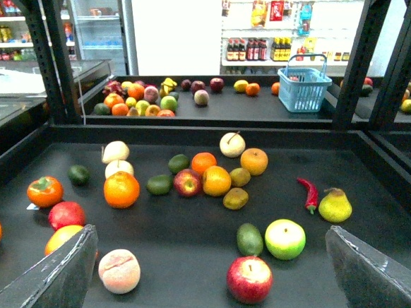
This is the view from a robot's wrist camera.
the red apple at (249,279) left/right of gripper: Right
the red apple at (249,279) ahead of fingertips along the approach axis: 10.0 inches
